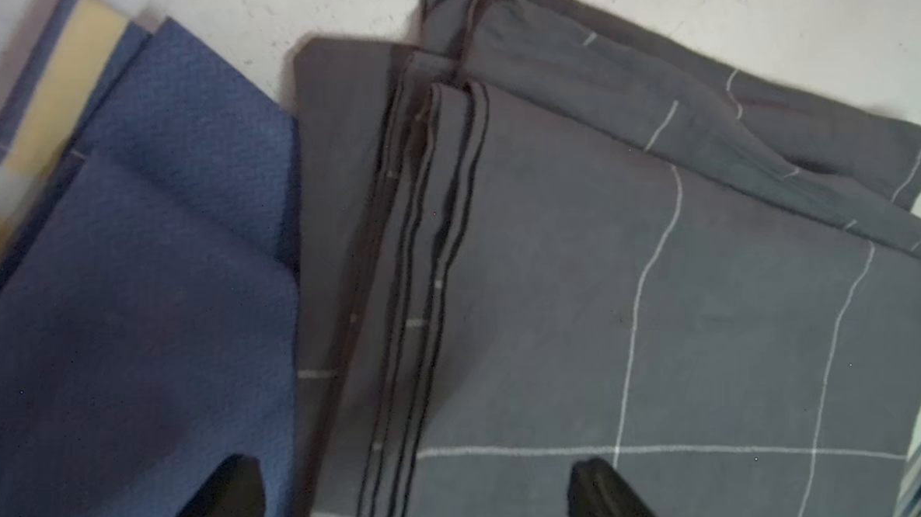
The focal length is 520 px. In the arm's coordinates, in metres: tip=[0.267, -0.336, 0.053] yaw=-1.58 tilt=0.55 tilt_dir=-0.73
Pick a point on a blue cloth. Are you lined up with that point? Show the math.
Blue cloth: at (118, 373)
Going straight down, the gripper lands at: (359, 406)
Error right in the image ≈ -0.052 m
Error up in the image ≈ 0.015 m
Image right, in the arm's axes = (cos(yaw), sin(yaw)) = (cos(-1.58), sin(-1.58)) = (-0.009, -1.000)
Image up, in the arm's axes = (-sin(yaw), cos(yaw)) = (1.000, -0.009)
Move = error right × image right + error up × image up = -0.052 × (-0.009, -1.000) + 0.015 × (1.000, -0.009) = (0.015, 0.052) m
Target = tip + move = (0.267, -0.336) + (0.015, 0.052) = (0.282, -0.284) m
Distance to move = √(0.015² + 0.052²) = 0.054 m
Lined up (within 0.02 m)? 0.054 ≥ 0.02, so no
